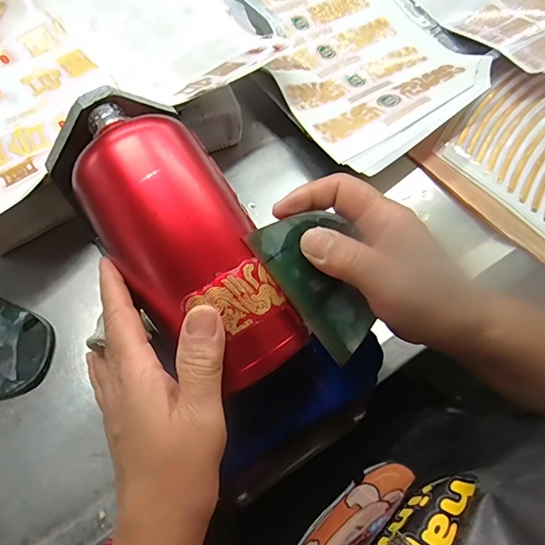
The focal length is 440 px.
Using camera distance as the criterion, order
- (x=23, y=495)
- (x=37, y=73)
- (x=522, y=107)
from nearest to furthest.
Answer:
1. (x=23, y=495)
2. (x=37, y=73)
3. (x=522, y=107)

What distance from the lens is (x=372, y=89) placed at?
0.45 m

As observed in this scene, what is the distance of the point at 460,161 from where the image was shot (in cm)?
42.4

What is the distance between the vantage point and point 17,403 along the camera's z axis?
12.49 inches

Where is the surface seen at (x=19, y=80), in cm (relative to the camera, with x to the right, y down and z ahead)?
(-22.0, -16.7, 37.4)

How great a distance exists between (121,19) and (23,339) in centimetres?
30.5

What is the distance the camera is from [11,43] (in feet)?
1.28

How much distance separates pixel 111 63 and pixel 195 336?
29.2 centimetres

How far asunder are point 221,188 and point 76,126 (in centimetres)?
10.5

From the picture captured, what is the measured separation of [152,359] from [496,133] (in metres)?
0.40

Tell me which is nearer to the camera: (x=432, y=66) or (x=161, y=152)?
(x=161, y=152)

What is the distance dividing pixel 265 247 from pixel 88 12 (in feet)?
1.08

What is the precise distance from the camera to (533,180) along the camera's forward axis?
0.41 m

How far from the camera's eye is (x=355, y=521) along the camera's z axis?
320mm

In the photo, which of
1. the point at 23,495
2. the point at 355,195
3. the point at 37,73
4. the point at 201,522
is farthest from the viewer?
the point at 37,73

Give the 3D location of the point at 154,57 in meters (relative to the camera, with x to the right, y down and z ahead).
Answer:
(-0.106, -0.194, 0.393)

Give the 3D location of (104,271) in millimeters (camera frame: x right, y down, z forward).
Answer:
(-98, -1, 252)

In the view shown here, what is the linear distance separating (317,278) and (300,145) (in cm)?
21.5

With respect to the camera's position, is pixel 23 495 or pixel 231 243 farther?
pixel 23 495

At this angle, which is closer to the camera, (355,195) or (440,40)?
(355,195)

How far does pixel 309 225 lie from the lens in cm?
24.8

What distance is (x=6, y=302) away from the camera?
34.4 centimetres

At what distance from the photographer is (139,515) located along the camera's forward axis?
0.20 meters
